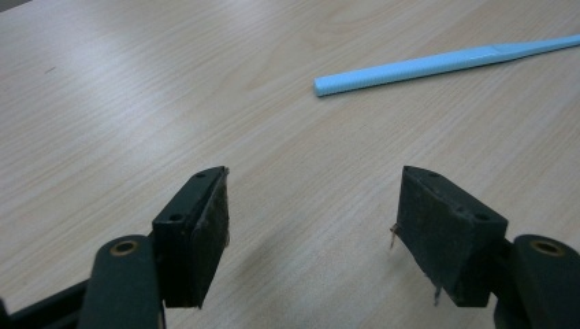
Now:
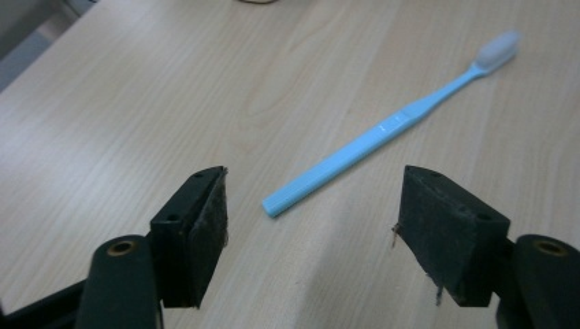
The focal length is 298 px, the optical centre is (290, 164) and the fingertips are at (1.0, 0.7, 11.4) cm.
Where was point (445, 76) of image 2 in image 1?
[558, 30]
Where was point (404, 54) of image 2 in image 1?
[513, 10]
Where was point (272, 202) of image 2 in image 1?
[326, 81]
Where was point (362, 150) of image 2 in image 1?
[435, 66]
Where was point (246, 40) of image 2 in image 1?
out of view
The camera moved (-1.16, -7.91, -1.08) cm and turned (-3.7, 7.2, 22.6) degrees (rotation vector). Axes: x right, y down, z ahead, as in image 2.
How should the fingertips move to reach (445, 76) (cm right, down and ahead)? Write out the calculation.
Same point in image 1: (558, 30)
Lens distortion: small
Without the rotation = (558, 30) rotated by (3.7, -7.2, -22.6) degrees = (437, -63)
Parallax in y = -63 - 76 = -139 px
Pixels from centre = -63 - 164 = -227 px
Depth = (focal length * move down - pixels from centre * move ahead) / parallax = (298 * (-7.91) - (-227) * (-1.08)) / (-139) = (-2357.18 - 245.16) / (-139) = -2602.34 / (-139) = 18.7 cm
Right of the camera = (x - centre x) * depth / focal length = (445 - 290) * 18.7 / 298 = 9.7 cm
Down from the camera = (y - centre y) * depth / focal length = (76 - 164) * 18.7 / 298 = -5.5 cm
From the fingertips = (right, down, depth) - fingertips = (9.7, -5.5, 18.7) - (1.0, 0.7, 11.4) = (8.7, -6.2, 7.3) cm
Is that point where the fingertips would close? no
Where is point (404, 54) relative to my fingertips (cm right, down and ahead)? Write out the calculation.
Same point in image 1: (513, 10)
Lens distortion: small
Without the rotation = (513, 10) rotated by (3.7, -7.2, -22.6) degrees = (393, -69)
Parallax in y = -69 - 54 = -123 px
Pixels from centre = -69 - 164 = -233 px
Depth = (focal length * move down - pixels from centre * move ahead) / parallax = (298 * (-7.91) - (-233) * (-1.08)) / (-123) = (-2357.18 - 251.64) / (-123) = -2608.82 / (-123) = 21.2 cm
Right of the camera = (x - centre x) * depth / focal length = (404 - 290) * 21.2 / 298 = 8.1 cm
Down from the camera = (y - centre y) * depth / focal length = (54 - 164) * 21.2 / 298 = -7.8 cm
From the fingertips = (right, down, depth) - fingertips = (8.1, -7.8, 21.2) - (1.0, 0.7, 11.4) = (7.1, -8.5, 9.8) cm
Is that point where the fingertips would close? no
